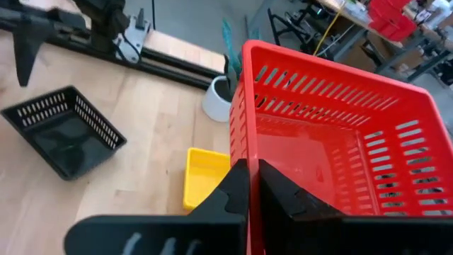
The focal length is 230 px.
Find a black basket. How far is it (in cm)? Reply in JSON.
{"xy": [74, 138], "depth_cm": 41.9}
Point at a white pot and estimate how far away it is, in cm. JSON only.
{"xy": [216, 105], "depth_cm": 55.7}
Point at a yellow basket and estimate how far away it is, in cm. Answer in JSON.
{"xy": [208, 163], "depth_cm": 48.1}
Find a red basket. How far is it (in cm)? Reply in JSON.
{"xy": [340, 124], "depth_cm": 20.8}
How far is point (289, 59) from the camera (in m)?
0.14
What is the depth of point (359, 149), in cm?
20.9
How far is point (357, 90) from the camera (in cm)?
17.0
